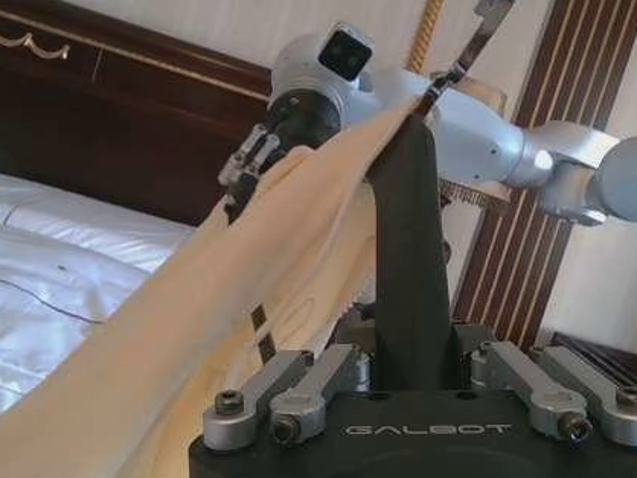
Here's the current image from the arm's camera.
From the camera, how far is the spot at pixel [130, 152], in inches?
The camera is 73.0 in from the spot at pixel [130, 152].
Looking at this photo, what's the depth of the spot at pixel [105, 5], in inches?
Depth: 72.2 in.
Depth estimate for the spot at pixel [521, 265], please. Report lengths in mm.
It's roughly 1966 mm from the lens.
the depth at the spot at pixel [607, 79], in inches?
Estimated at 74.2 in.
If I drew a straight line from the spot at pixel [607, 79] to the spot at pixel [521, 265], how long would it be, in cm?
Straight line: 68.3 cm.
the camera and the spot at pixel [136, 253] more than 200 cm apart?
no
